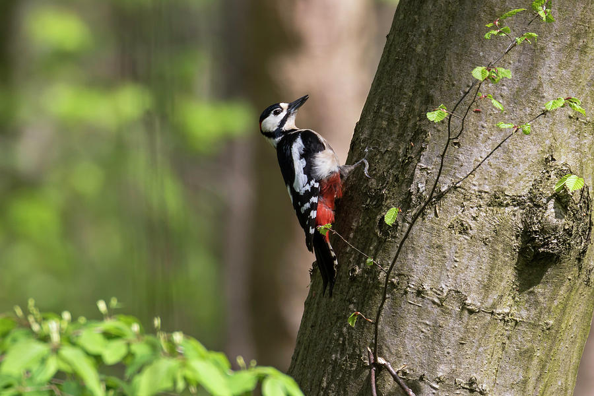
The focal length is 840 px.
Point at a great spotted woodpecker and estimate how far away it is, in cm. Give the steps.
Location: (307, 178)
Endpoints: (286, 103), (331, 295)
Apparent span = sqrt((331 - 286)**2 + (295 - 103)**2) = 197 px
Physical span ~ 21.0 cm
Distance = focal length * physical span / apparent span = 840 * 21.0 / 197 = 89.5 cm
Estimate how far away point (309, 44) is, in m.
1.25
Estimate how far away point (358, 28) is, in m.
1.30
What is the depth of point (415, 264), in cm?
62.1
